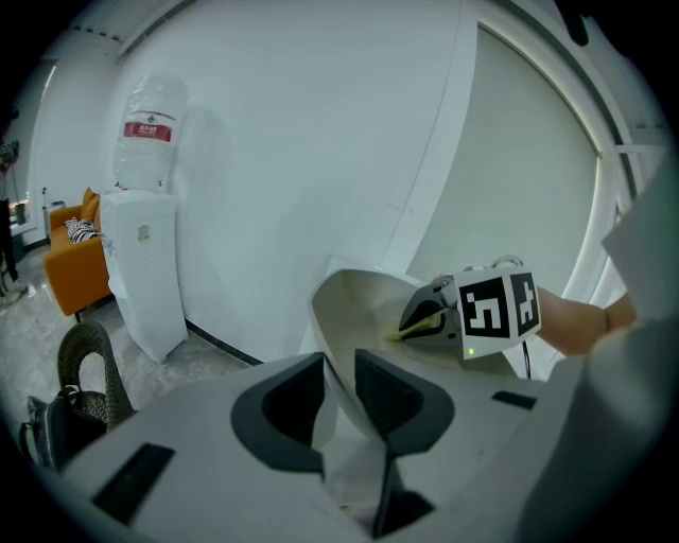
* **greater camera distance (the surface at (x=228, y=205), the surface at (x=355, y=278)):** The surface at (x=228, y=205).
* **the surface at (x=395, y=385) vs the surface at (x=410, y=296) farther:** The surface at (x=410, y=296).
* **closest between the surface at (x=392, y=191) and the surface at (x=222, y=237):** The surface at (x=392, y=191).
